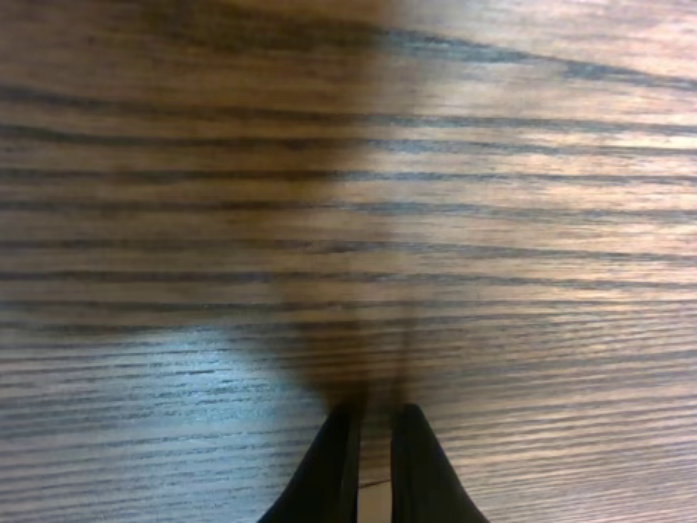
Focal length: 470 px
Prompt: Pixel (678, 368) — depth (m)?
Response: Its depth is about 0.104 m.

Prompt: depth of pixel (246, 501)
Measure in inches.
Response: 4.2 in from the camera.

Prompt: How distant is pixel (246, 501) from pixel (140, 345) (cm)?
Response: Straight line: 5.1 cm.

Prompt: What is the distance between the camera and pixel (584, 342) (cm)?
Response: Close to 9.4 cm.

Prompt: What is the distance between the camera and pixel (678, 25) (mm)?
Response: That's 61 mm.

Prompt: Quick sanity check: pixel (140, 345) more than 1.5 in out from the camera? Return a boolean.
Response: True

